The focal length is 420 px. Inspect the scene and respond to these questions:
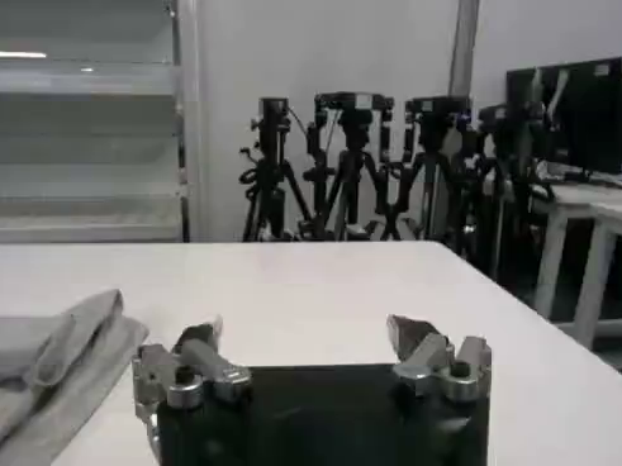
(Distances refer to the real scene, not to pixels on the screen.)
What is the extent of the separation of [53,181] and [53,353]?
119.8 centimetres

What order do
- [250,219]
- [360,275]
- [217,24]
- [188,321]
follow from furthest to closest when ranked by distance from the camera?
[217,24] → [250,219] → [360,275] → [188,321]

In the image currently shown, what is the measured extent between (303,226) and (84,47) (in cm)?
90.2

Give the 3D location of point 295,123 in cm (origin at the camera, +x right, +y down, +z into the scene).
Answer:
(-6.2, -43.2, 166.7)

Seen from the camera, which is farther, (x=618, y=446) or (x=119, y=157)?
(x=119, y=157)

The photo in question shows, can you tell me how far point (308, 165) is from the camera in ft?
5.476

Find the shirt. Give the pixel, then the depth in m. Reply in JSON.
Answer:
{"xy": [4, 361], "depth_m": 0.356}

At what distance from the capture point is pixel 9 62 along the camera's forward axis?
128.1 centimetres

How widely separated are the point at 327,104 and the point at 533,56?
3.681ft

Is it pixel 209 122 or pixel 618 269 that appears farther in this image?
pixel 618 269

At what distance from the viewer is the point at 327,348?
0.418 metres

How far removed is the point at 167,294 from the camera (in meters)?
0.530

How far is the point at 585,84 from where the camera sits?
4.538 feet

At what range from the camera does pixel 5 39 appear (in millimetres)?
1265

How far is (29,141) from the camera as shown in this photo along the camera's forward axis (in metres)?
1.312

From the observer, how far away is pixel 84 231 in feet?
3.483

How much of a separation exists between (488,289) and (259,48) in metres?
1.333

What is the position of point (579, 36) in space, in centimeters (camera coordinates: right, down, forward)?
(113.9, -83.5, 181.3)
